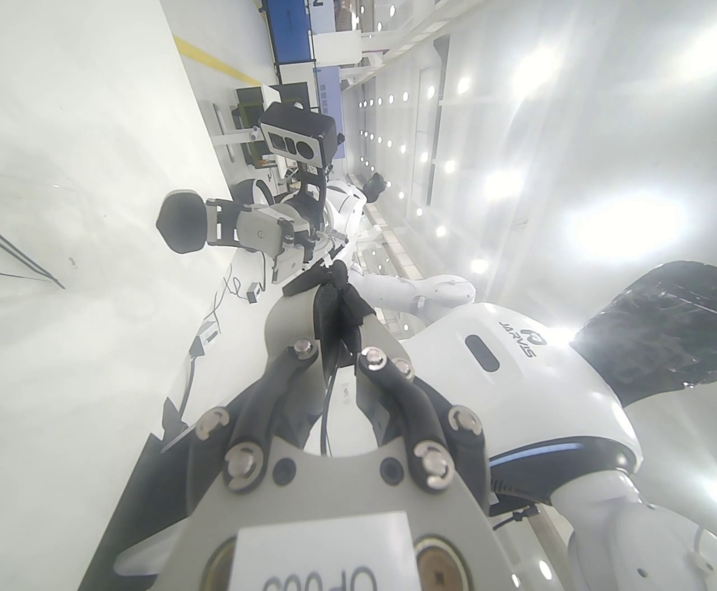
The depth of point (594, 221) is 11ft.
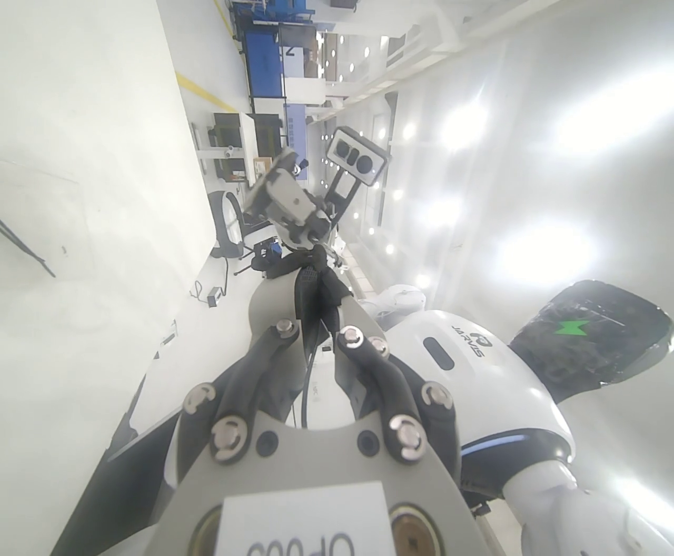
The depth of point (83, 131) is 1ft.
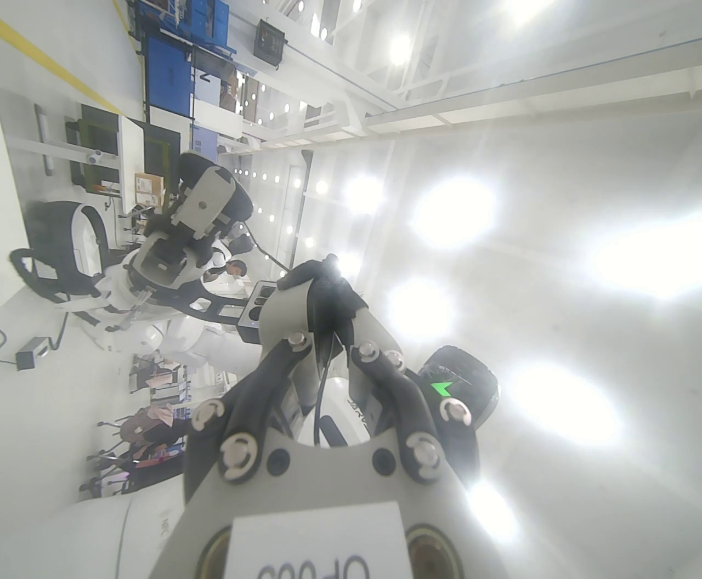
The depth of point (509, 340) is 11ft.
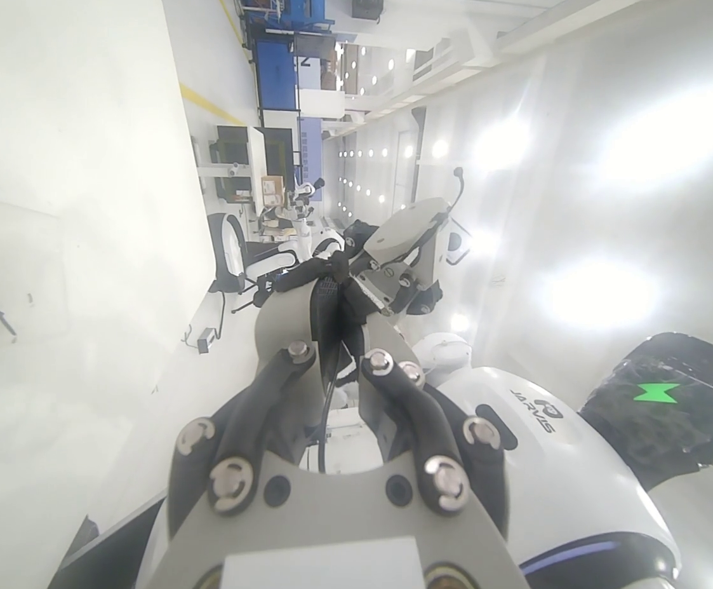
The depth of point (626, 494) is 1ft.
